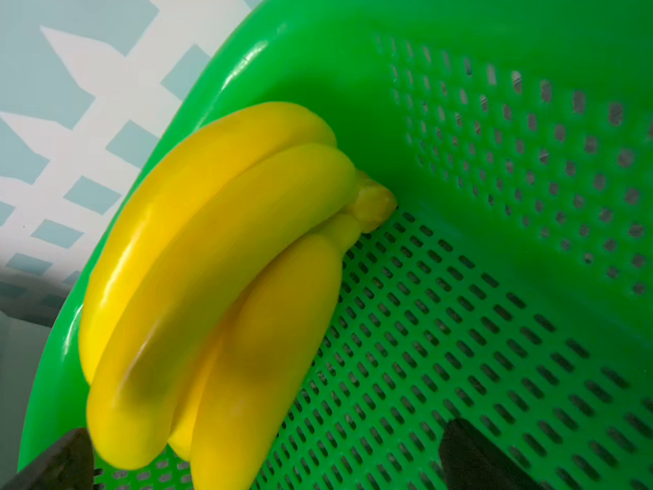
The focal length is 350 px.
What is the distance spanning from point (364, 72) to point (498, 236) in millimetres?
83

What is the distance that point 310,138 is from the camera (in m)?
0.135

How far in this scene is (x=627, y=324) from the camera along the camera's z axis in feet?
0.445

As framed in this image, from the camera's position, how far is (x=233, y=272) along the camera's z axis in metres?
0.108

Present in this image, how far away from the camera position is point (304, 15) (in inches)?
5.59

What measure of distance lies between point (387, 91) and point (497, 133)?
48 mm

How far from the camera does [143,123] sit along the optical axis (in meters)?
0.207

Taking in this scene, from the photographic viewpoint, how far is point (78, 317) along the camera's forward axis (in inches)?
7.15

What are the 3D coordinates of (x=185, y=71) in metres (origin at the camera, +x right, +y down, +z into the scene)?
(-0.081, -0.093, 0.191)

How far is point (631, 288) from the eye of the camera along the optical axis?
0.128 m

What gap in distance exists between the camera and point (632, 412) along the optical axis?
13.2cm

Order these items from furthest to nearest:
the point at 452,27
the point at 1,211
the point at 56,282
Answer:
the point at 56,282
the point at 1,211
the point at 452,27

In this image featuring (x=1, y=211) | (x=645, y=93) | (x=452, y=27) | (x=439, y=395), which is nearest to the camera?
(x=645, y=93)

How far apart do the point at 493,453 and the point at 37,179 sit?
28.8 centimetres

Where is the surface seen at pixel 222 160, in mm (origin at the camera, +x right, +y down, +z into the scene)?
(-36, -27, 116)

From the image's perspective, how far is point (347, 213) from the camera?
6.32 inches

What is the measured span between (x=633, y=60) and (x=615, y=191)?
0.035 meters

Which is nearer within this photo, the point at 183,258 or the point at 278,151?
the point at 183,258

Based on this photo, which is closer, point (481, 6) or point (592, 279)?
point (481, 6)

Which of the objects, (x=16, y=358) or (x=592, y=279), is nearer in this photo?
(x=592, y=279)

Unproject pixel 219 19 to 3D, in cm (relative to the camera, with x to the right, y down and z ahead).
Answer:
(-5.6, -10.8, 17.5)

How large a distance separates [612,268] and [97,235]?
0.325 meters

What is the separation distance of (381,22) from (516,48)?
0.047 meters
